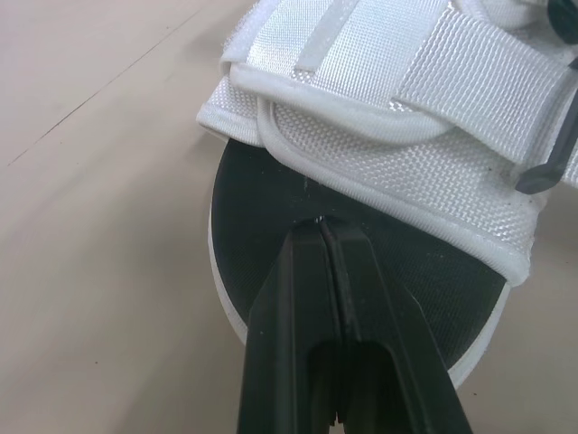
* **camera-to-point at [471, 225] distance (centimeters):** 9.1
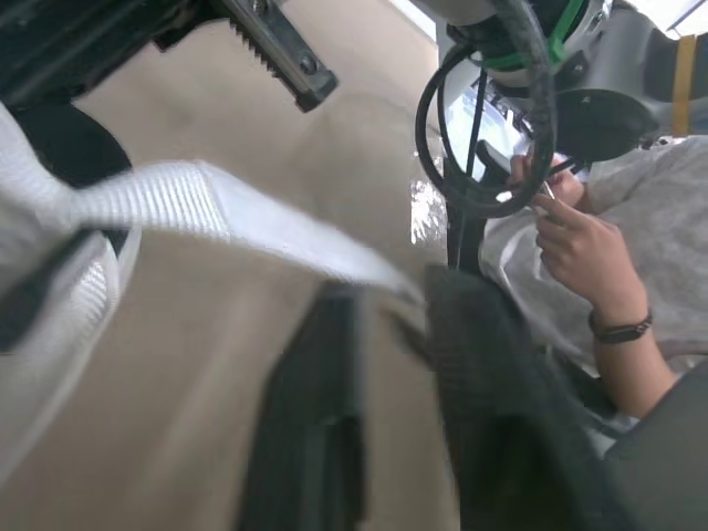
* **camera-to-point at [295, 94] distance (centimeters):** 12.5
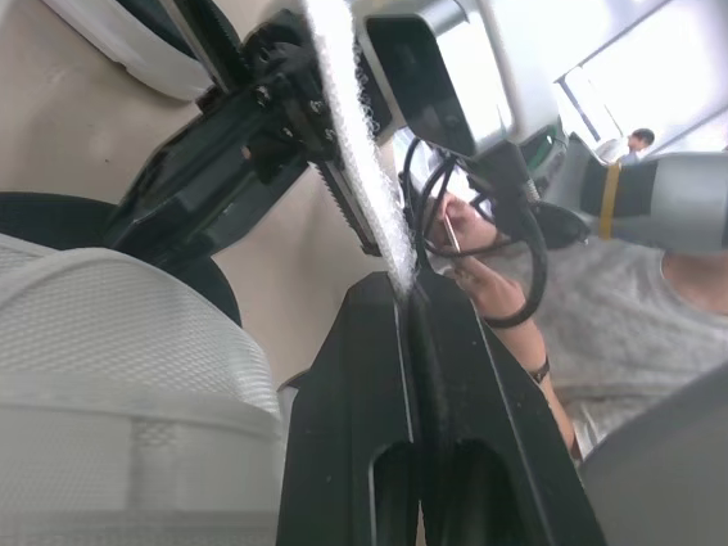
* **camera-to-point at [7, 189] distance (centimeters):** 15.5
